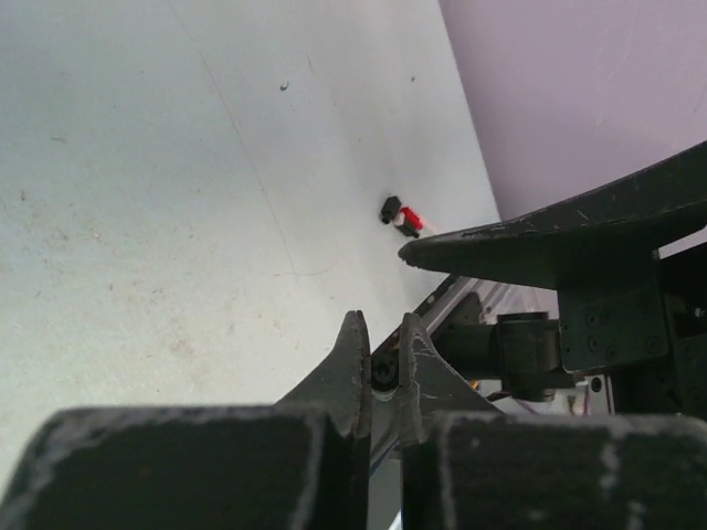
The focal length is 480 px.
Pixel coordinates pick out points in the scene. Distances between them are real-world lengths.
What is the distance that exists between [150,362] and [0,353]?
0.240 feet

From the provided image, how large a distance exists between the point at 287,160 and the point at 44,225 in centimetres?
18.7

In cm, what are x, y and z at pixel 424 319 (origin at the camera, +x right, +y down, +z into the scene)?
(8.3, 6.3, 54.2)

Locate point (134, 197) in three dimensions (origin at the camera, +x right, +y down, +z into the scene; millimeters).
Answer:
(-132, -41, 300)

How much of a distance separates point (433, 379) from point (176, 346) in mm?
254

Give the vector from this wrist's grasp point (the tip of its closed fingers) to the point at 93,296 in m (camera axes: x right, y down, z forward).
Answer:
(-0.154, -0.001, 0.127)

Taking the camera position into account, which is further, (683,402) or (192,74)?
(192,74)

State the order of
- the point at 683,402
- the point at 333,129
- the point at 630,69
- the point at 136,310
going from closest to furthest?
the point at 683,402 → the point at 136,310 → the point at 333,129 → the point at 630,69

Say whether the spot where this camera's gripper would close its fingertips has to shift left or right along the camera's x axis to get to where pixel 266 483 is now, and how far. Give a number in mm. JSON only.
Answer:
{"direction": "left", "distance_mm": 17}

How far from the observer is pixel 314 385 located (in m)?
0.089

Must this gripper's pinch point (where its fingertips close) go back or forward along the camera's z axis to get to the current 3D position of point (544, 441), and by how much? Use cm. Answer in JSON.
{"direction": "back", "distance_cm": 11.7}

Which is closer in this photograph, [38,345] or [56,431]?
[56,431]

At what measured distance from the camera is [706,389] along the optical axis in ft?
0.440

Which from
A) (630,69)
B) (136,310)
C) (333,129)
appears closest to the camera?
(136,310)

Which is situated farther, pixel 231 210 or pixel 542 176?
pixel 542 176

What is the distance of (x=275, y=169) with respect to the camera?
0.389 meters

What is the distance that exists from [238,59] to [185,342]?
0.713 ft

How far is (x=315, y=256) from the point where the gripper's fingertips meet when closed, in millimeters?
266

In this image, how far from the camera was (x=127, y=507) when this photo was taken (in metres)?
0.032

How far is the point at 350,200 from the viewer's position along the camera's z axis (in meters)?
0.456

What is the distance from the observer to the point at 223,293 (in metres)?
0.339

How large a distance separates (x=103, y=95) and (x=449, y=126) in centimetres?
44.7

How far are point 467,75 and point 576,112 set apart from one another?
0.173m

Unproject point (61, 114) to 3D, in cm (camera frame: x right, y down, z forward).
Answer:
(-16.0, -8.3, 27.4)

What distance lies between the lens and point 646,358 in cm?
15.6

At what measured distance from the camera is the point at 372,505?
1.381 feet

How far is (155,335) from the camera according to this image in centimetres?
29.9
